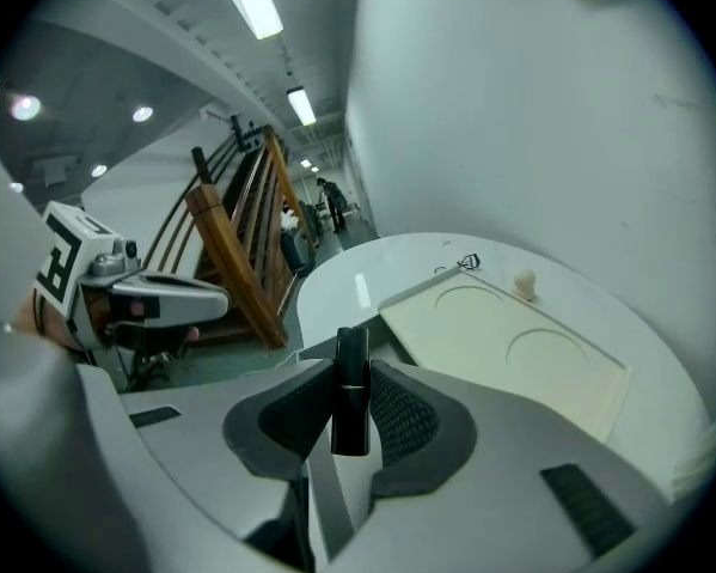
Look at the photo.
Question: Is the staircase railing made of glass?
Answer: No, it has wooden posts.

Question: For this photo, is the spot at column 269, row 145 or the spot at column 395, row 341 closer to the camera?
Answer: spot at column 395, row 341

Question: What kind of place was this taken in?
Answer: It is an indoor space with white walls, a staircase and ceiling lights.

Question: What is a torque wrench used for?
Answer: It is used to tighten a bolt or nut to a set torque.

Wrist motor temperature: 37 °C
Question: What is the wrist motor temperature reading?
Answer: 37 °C

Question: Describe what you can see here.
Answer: A gripper holds a small black tube near a round white table with a pale tray on it, while another device is held up on the left and a person stands in the background.

Question: camera to the spot at column 353, row 142 distance pls
Measure in centimetres. Digits only.
Answer: 242.5

Question: Which is nearest the camera out of the black makeup tube at column 349, row 384 and the spot at column 398, row 219?
Answer: black makeup tube at column 349, row 384

Question: Is the spot at column 463, row 174 more than 20 centimetres from where the picture was taken? (Y/N)
Answer: Y

